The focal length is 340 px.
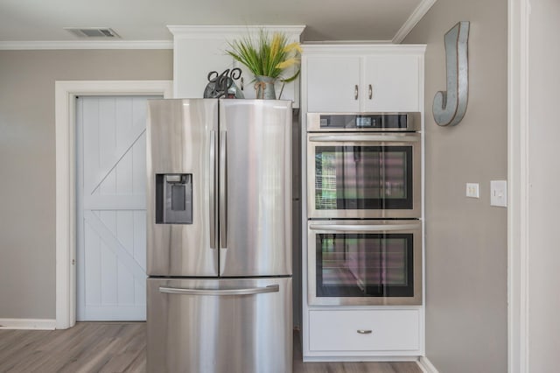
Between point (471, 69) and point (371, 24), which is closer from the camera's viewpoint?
point (471, 69)

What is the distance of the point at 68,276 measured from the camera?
3008 mm

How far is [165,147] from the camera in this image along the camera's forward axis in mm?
2086

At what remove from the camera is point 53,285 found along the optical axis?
3016 mm

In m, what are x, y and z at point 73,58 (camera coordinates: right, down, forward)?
(-1.80, -1.12, 3.00)

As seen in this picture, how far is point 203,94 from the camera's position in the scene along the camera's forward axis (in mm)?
2561

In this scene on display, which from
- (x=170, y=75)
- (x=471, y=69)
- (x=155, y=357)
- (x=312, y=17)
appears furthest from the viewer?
(x=170, y=75)

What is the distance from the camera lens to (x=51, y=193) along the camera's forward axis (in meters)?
3.02

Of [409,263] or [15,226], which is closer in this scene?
[409,263]

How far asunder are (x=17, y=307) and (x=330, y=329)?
275 centimetres

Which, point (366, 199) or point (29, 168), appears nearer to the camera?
point (366, 199)

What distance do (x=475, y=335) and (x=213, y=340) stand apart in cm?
145

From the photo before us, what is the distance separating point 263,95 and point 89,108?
69.8 inches

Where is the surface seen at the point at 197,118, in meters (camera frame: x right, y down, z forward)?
(-0.50, -0.41, 2.07)

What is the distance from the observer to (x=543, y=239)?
4.55 feet

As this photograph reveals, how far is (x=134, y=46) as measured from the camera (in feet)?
9.77

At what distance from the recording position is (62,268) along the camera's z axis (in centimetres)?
299

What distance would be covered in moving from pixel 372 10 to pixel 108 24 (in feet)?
6.48

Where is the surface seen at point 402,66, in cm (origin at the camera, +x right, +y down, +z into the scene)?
(84, -82, 237)

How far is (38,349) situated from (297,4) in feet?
10.5

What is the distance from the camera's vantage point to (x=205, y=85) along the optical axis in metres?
2.66

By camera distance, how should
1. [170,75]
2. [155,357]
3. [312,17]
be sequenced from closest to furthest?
1. [155,357]
2. [312,17]
3. [170,75]

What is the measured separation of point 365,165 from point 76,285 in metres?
2.78
